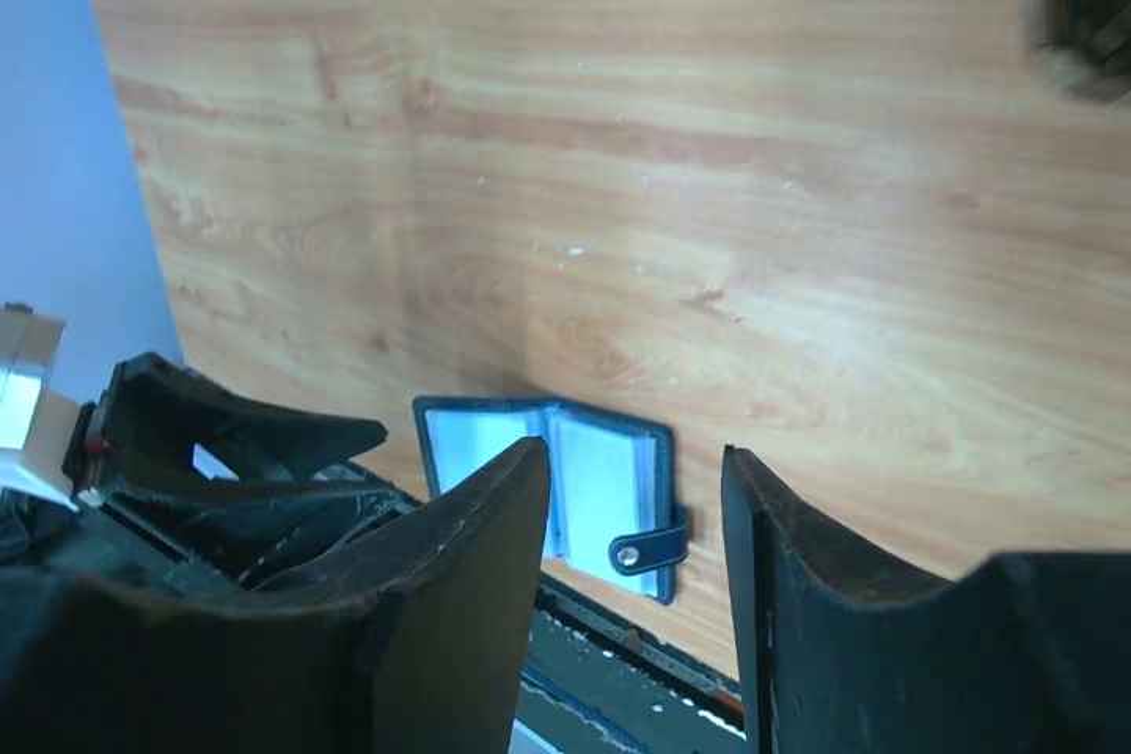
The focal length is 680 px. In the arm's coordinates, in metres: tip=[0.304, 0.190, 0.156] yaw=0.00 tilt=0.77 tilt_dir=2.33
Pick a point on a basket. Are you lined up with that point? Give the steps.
Basket: at (1125, 51)
Going straight down, the gripper lands at: (852, 314)
Gap right in the image ≈ 0.072 m
Gap up in the image ≈ 0.086 m
Image right, in the arm's axes = (cos(yaw), sin(yaw)) = (cos(0.00), sin(0.00)) = (1.000, 0.000)
Image up, in the arm's axes = (-sin(yaw), cos(yaw)) = (0.000, 1.000)
Move = gap right × image right + gap up × image up = 0.072 × (1.000, 0.000) + 0.086 × (0.000, 1.000) = (0.072, 0.086) m
New position = tip + move = (0.304, 0.190) + (0.072, 0.086) = (0.376, 0.276) m
Distance to move = √(0.072² + 0.086²) = 0.112 m
Lined up (within 0.02 m)? 0.112 ≥ 0.02, so no
